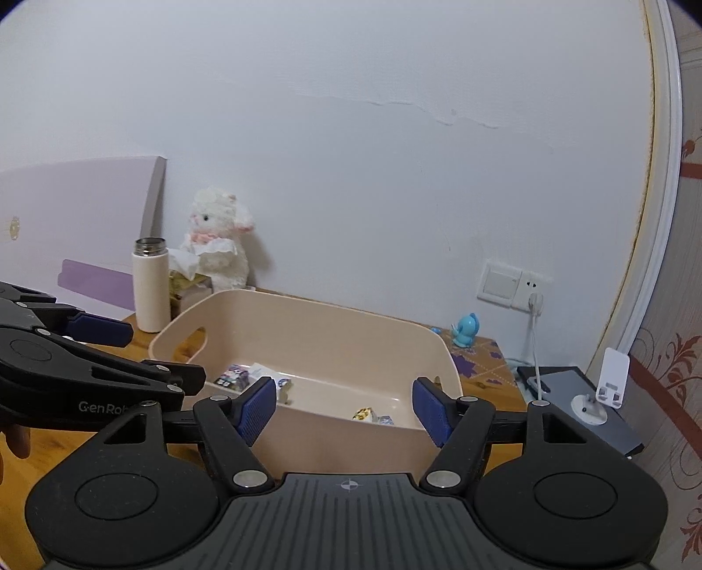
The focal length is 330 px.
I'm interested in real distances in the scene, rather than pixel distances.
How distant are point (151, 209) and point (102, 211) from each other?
0.168 metres

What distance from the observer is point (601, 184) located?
1.807 ft

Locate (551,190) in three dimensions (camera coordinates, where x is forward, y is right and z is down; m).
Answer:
(0.582, 0.434, -0.253)

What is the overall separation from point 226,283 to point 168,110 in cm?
48.1

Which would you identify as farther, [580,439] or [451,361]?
[451,361]

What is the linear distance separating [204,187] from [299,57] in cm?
36.9

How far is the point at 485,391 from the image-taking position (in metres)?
0.513

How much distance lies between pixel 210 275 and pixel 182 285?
7.6cm

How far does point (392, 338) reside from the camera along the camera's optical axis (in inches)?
16.87

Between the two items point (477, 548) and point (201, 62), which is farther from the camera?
point (201, 62)

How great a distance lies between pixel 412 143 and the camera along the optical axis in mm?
596

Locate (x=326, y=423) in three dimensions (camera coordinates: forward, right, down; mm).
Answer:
(236, -19, 88)

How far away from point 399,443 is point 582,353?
2.433ft

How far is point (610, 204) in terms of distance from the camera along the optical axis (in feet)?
1.849

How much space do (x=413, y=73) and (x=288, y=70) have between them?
0.264 meters

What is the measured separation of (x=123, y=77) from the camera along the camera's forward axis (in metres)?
0.569

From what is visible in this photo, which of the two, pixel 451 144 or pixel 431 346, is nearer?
pixel 431 346

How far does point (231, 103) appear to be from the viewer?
0.596m

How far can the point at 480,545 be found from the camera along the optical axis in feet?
0.127

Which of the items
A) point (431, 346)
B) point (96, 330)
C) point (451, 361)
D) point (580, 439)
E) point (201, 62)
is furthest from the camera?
point (201, 62)

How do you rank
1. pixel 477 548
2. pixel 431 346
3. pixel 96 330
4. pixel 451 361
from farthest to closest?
pixel 431 346 → pixel 451 361 → pixel 96 330 → pixel 477 548

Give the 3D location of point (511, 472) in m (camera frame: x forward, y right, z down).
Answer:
(0.056, 0.033, 0.034)

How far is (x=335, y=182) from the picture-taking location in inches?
25.43
